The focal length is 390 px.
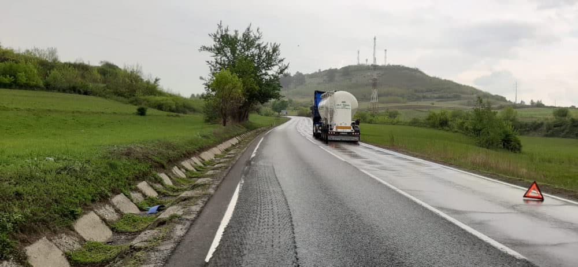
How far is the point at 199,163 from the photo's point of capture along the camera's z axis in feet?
52.3

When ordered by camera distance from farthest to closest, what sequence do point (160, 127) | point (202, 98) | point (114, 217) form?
1. point (202, 98)
2. point (160, 127)
3. point (114, 217)

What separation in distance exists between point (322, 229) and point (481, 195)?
211 inches

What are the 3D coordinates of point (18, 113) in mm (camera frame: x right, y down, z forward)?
(-22844, -1661, 33312)

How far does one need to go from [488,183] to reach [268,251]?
889 centimetres

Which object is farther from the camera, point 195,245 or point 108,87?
point 108,87

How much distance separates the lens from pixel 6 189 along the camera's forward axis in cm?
544

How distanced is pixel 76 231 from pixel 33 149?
6000mm

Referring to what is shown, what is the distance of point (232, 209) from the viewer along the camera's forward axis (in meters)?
7.72

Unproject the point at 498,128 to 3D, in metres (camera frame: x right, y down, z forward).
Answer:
(25.22, -0.56, 47.44)

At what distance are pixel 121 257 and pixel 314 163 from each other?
11385 millimetres

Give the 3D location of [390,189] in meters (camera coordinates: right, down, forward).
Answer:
(2.61, 1.43, 10.14)

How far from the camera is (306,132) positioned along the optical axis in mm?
50938

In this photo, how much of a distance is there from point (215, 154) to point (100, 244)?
14426 mm

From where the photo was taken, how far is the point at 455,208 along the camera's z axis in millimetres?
8039

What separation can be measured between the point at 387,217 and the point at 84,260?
4.85m

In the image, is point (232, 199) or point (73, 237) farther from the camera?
point (232, 199)

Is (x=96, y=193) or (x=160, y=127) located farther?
(x=160, y=127)

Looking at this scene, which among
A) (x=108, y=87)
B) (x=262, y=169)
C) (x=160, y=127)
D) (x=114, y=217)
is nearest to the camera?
(x=114, y=217)

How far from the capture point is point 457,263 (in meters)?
4.75

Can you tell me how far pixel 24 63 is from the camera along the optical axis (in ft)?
204

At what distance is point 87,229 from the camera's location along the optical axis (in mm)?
6000

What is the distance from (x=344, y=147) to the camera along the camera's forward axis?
25.7 metres
